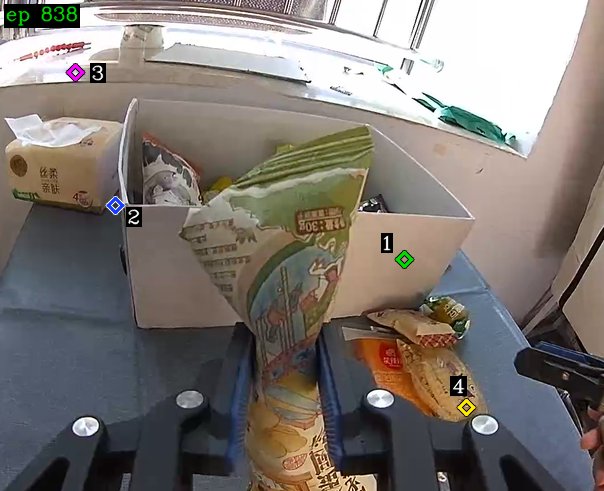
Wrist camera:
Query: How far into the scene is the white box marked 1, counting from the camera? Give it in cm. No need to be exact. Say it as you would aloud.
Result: twenty-nine centimetres
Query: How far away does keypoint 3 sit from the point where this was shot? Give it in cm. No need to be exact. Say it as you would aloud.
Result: thirty-eight centimetres
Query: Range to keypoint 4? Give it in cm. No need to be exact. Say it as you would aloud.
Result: twenty-four centimetres
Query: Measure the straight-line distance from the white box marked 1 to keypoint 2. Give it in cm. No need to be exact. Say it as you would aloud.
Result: thirty-one centimetres
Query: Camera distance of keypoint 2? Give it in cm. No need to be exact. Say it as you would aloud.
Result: thirty-six centimetres
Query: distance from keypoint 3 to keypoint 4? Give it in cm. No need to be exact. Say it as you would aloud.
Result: sixty-two centimetres
